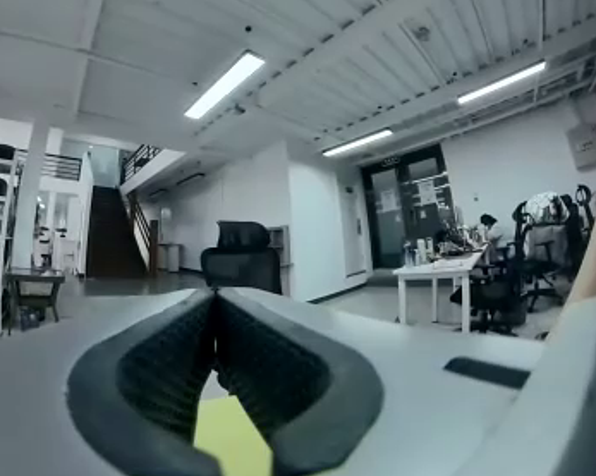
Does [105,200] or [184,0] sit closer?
[184,0]

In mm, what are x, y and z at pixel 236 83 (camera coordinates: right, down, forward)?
(-461, -1280, 1872)

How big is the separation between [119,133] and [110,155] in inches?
92.86

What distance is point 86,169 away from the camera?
398.2 centimetres

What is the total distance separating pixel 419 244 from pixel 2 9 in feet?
13.800

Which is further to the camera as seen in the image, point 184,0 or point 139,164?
point 139,164

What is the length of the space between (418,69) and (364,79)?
661mm

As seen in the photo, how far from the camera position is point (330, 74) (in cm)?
259.7

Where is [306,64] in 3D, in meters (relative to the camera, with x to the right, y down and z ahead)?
(0.176, -1.649, 2.217)

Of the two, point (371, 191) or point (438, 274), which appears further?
point (371, 191)

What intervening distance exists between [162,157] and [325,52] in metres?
3.449

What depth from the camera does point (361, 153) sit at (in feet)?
17.388

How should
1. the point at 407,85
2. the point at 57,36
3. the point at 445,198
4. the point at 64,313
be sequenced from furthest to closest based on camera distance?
the point at 445,198
the point at 407,85
the point at 64,313
the point at 57,36

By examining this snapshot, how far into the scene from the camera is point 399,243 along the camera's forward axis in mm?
5513

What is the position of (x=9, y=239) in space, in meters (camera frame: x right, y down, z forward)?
(-3.152, 0.277, 1.843)

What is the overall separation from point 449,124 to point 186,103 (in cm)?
447.7

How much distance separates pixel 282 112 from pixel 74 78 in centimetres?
266.1

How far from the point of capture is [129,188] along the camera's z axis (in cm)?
446.9

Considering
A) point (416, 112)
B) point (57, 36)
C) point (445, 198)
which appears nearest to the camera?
point (57, 36)

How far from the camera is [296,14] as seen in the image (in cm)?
162.7

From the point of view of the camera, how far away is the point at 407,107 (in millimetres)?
3511

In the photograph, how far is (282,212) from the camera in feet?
13.482

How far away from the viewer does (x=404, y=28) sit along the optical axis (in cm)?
196.9
